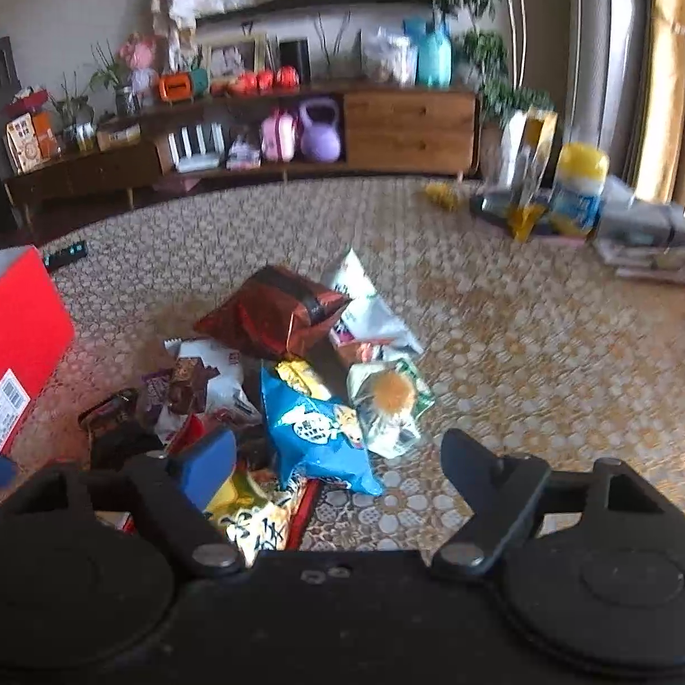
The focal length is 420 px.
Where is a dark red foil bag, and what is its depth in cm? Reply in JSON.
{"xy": [279, 312], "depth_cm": 26.9}
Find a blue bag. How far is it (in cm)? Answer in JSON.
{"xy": [316, 436], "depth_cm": 20.7}
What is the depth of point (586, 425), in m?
0.262
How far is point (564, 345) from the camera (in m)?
0.325
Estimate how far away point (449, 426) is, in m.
0.275
